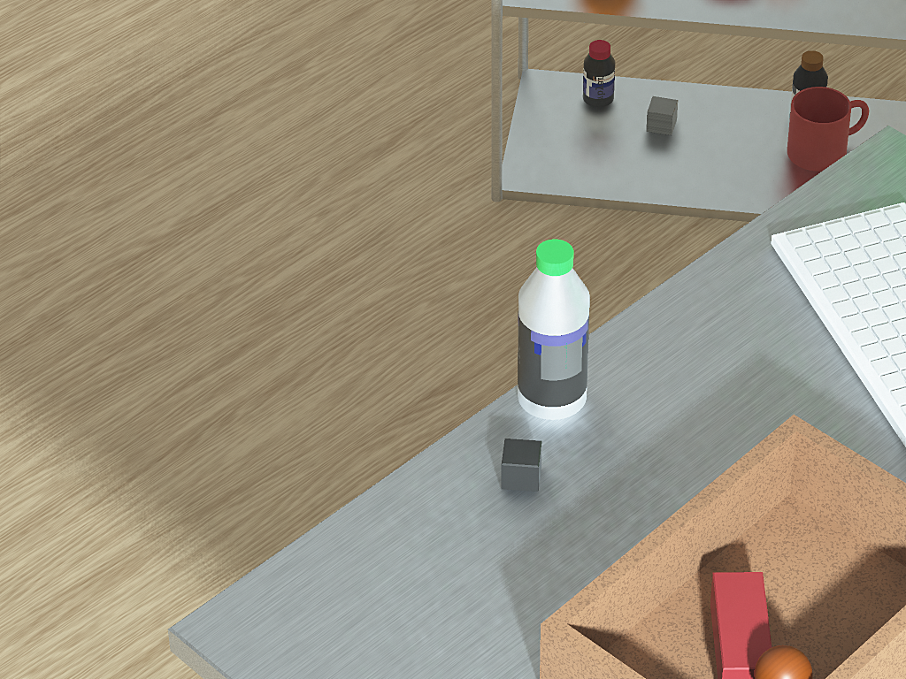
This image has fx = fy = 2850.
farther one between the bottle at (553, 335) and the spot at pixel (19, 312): the spot at pixel (19, 312)
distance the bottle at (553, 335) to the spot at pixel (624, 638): 0.26 metres
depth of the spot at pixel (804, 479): 2.28 metres
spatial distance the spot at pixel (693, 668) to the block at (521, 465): 0.23 metres
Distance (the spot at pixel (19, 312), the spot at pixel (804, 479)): 1.75 metres
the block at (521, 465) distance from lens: 2.30 metres
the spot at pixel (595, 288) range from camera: 3.83 metres
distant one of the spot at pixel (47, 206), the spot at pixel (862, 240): the spot at pixel (47, 206)
